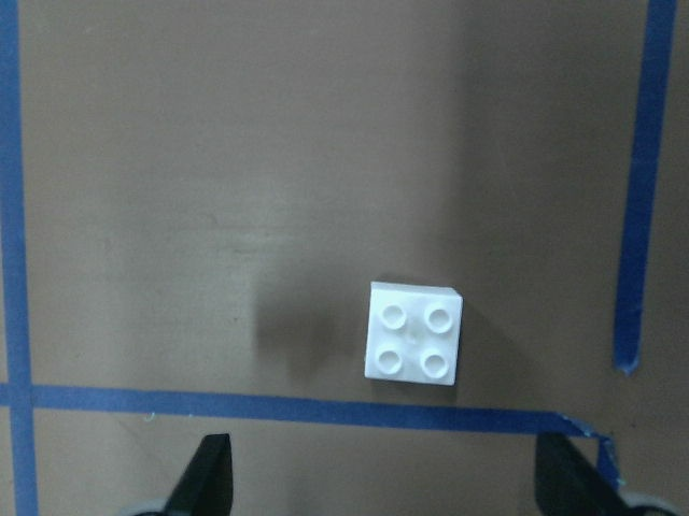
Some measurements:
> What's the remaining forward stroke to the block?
2.2cm.
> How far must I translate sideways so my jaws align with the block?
1.2cm to the right.
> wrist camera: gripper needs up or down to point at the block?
Up.
